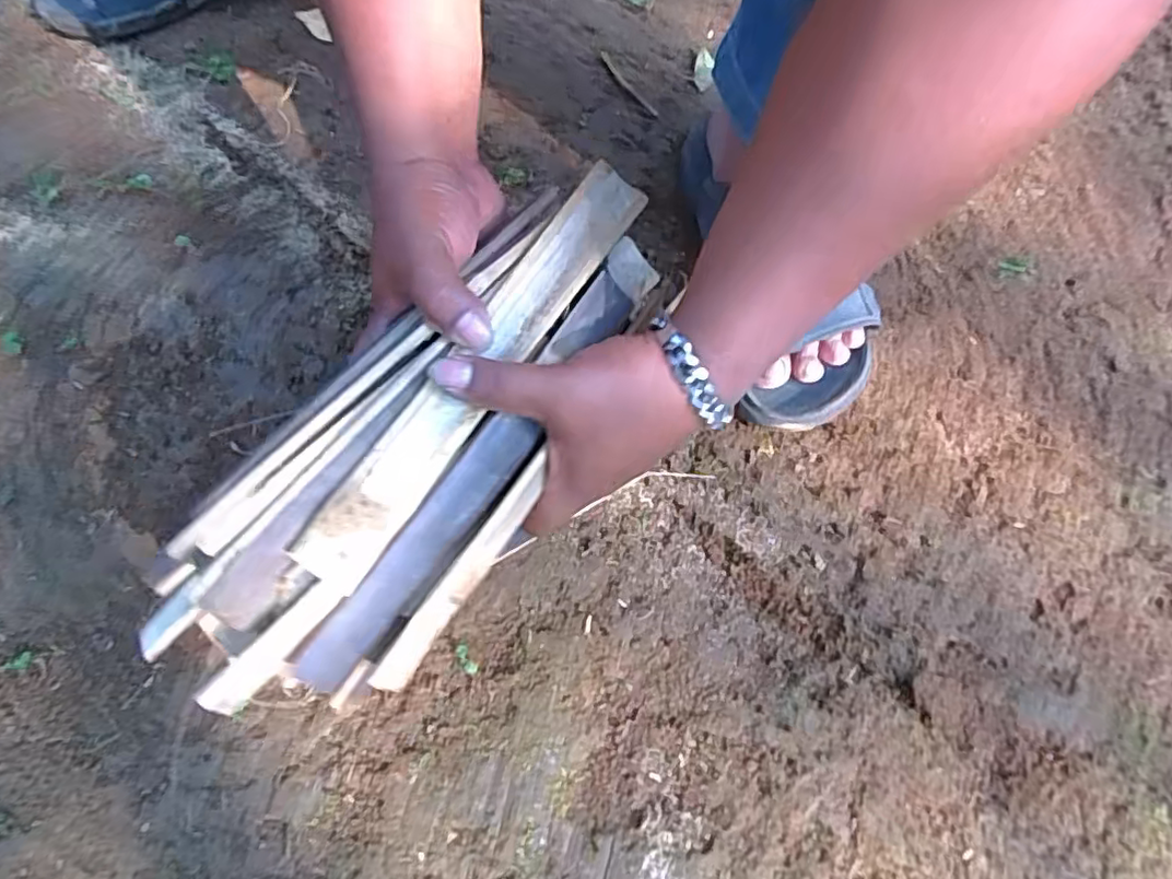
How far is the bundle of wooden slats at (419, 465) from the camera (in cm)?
32.3
